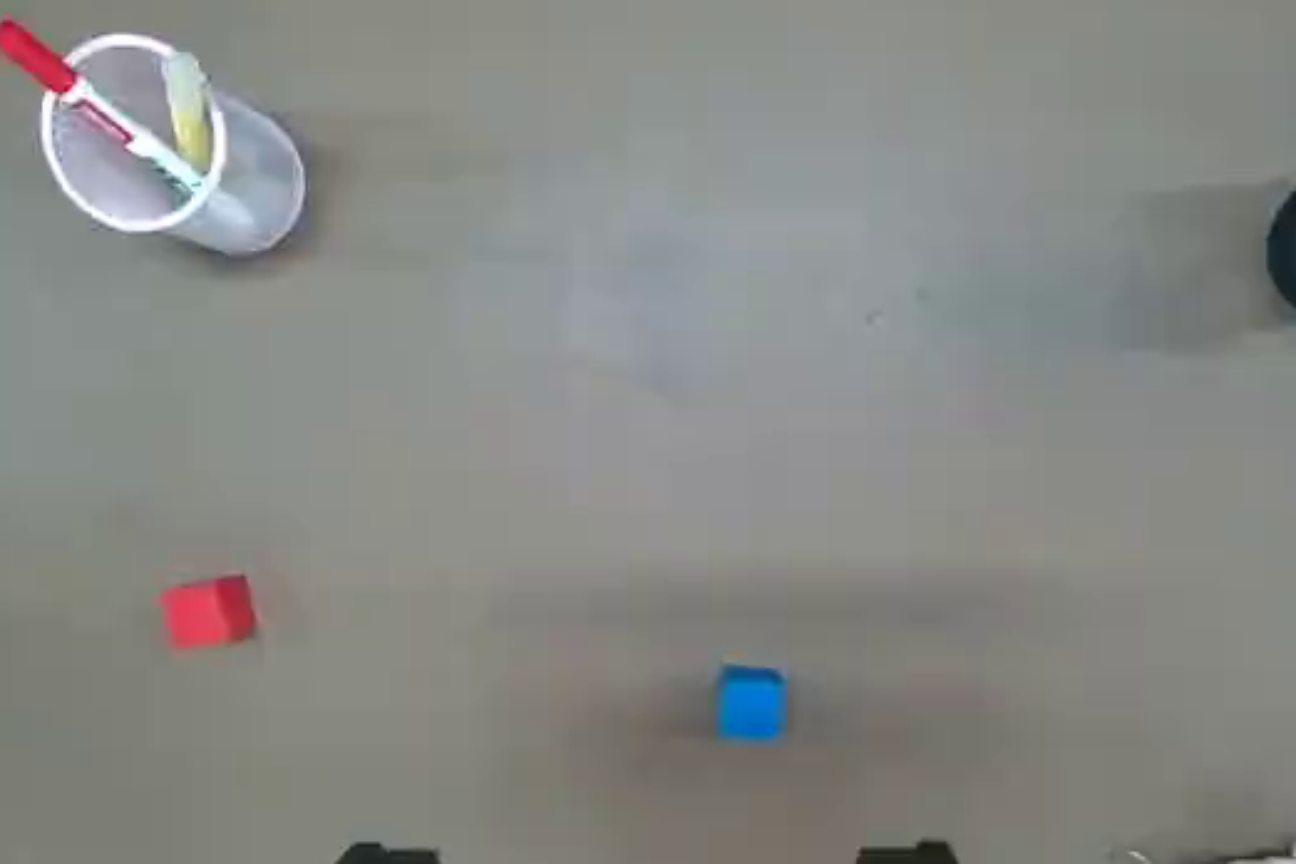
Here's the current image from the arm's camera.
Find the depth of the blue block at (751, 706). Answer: 22.2 in.
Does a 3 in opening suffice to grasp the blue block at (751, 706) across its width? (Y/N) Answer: Y.
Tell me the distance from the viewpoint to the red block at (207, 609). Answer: 22.0 in.
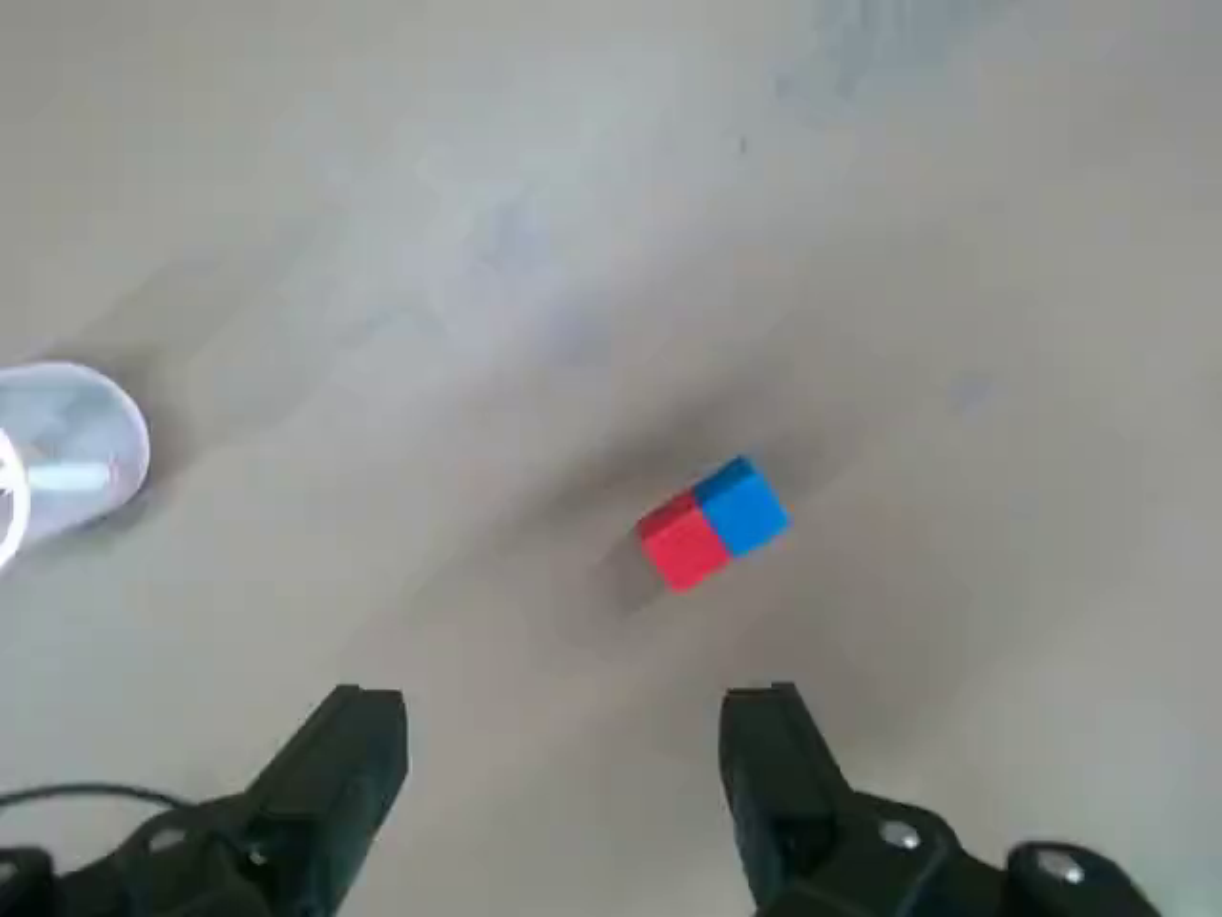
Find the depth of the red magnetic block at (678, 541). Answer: 14.7 in.
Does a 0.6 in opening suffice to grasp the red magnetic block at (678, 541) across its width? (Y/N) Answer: N.
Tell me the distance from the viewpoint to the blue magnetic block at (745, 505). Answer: 14.8 in.
